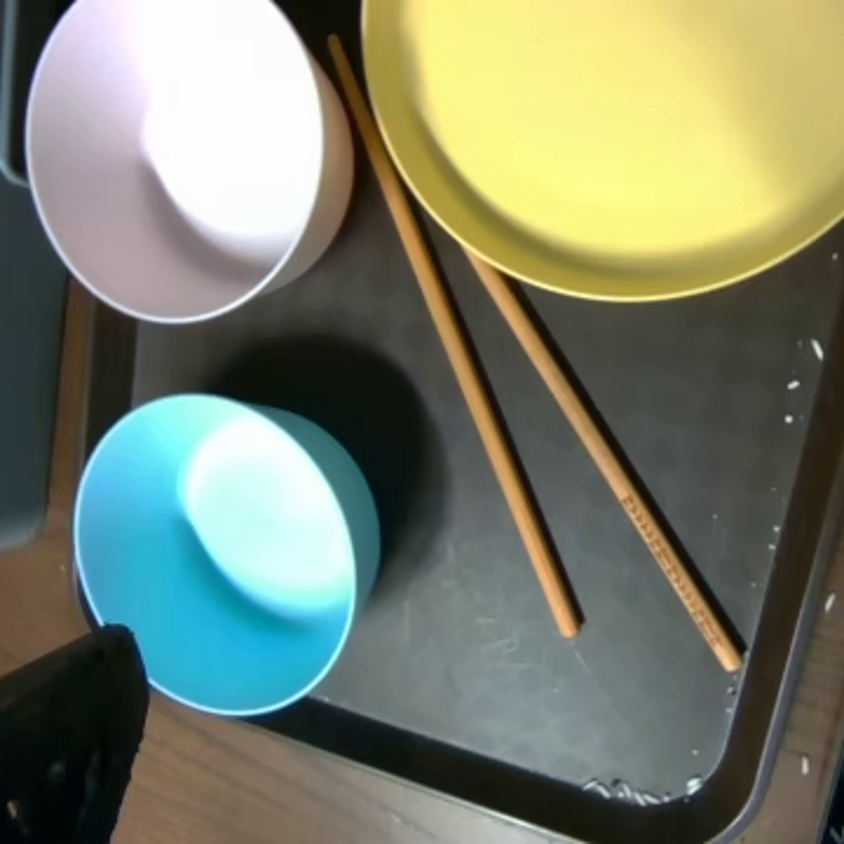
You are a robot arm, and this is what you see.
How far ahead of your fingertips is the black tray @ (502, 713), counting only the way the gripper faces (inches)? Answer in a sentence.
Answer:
Along the gripper's pointing direction, the black tray @ (502, 713) lies ahead of the fingertips by 6.1 inches.
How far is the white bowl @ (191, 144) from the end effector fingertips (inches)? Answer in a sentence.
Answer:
Right now, the white bowl @ (191, 144) is 11.2 inches from the gripper tips.
